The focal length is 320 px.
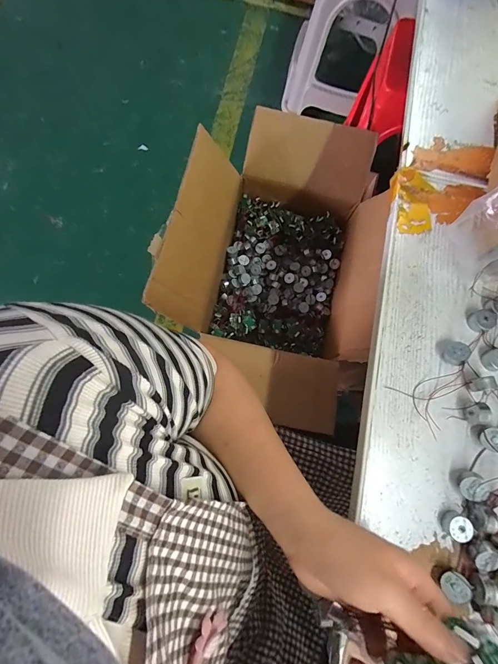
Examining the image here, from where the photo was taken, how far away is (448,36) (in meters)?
0.47

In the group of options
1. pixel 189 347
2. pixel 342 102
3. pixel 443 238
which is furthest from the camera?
pixel 342 102

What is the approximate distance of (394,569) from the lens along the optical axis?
21.8cm

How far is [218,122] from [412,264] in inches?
45.30

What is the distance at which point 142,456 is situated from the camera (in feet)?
0.62

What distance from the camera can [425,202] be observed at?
0.40m

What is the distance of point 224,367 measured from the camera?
363 mm

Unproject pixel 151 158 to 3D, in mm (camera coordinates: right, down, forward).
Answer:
(-407, -724, 1319)

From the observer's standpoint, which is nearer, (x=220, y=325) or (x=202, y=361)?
(x=202, y=361)

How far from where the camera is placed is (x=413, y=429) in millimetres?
336

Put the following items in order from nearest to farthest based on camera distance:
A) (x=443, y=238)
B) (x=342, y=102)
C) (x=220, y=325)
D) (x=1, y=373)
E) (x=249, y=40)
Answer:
(x=1, y=373) < (x=443, y=238) < (x=220, y=325) < (x=342, y=102) < (x=249, y=40)

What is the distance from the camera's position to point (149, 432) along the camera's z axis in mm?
199

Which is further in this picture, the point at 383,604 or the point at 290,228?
the point at 290,228

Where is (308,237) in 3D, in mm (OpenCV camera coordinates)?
(136, -216, 726)

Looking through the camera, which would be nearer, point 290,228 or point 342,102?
point 290,228

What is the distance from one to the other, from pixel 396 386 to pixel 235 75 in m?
1.49

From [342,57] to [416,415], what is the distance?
5.270 feet

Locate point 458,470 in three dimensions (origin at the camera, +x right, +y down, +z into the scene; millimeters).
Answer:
(217, 143, 328)

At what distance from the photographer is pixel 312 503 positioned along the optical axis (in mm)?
253

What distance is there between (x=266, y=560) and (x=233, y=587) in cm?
35.7

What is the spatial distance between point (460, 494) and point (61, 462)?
364 millimetres

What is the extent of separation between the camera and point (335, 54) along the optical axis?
1.32m

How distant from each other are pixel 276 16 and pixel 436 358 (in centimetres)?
167.9
